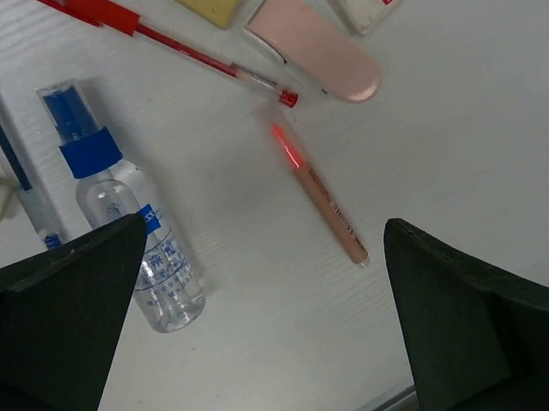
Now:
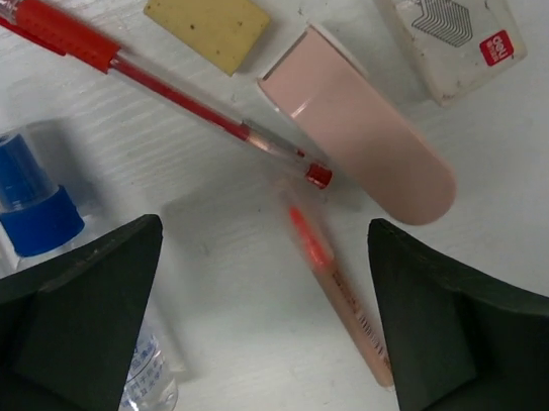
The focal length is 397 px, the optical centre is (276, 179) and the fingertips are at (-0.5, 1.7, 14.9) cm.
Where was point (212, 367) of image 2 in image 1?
[229, 277]
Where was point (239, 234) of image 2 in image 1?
[234, 155]
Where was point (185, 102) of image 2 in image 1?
[190, 52]
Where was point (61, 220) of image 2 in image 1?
[105, 150]
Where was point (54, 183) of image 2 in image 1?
[97, 123]
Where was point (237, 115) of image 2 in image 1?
[227, 59]
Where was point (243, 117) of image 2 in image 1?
[231, 60]
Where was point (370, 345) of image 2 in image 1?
[343, 227]
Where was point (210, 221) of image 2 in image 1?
[213, 146]
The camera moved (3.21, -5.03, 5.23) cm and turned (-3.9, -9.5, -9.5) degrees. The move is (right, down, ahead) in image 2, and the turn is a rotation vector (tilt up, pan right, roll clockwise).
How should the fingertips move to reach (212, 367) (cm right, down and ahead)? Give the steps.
In image 1: (229, 277)
Lens distortion: small
Corrected for the turn = (229, 277) rotated by (3.9, 9.5, 9.5) degrees = (282, 245)
Parallax in y = 245 − 367 = -122 px
Pixels from centre = 245 − 179 = 66 px
Depth = (focal length × move down − pixels from centre × move ahead) / parallax = (397 × (-5.03) − 66 × 5.23) / (-122) = (-1996.91 − 345.18) / (-122) = -2342.09 / (-122) = 19.2 cm
Right of the camera = (x − centre x) × depth / focal length = (212 − 276) × 19.2 / 397 = -3.1 cm
Down from the camera = (y − centre y) × depth / focal length = (367 − 179) × 19.2 / 397 = 9.1 cm
From the fingertips = (right, down, depth) − fingertips = (-3.1, 9.1, 19.2) − (-0.5, 1.7, 14.9) = (-2.6, 7.4, 4.3) cm
Would closing now pinch that exact spot? no
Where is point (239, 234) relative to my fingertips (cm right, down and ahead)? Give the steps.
In image 1: (234, 155)
Lens distortion: small
Corrected for the turn = (234, 155) rotated by (3.9, 9.5, 9.5) degrees = (306, 127)
Parallax in y = 127 − 234 = -107 px
Pixels from centre = 127 − 179 = -52 px
Depth = (focal length × move down − pixels from centre × move ahead) / parallax = (397 × (-5.03) − (-52) × 5.23) / (-107) = (-1996.91 − (-271.96)) / (-107) = -1724.95 / (-107) = 16.1 cm
Right of the camera = (x − centre x) × depth / focal length = (239 − 276) × 16.1 / 397 = -1.5 cm
Down from the camera = (y − centre y) × depth / focal length = (234 − 179) × 16.1 / 397 = 2.2 cm
From the fingertips = (right, down, depth) − fingertips = (-1.5, 2.2, 16.1) − (-0.5, 1.7, 14.9) = (-1.0, 0.5, 1.2) cm
Would closing now pinch that exact spot? maybe
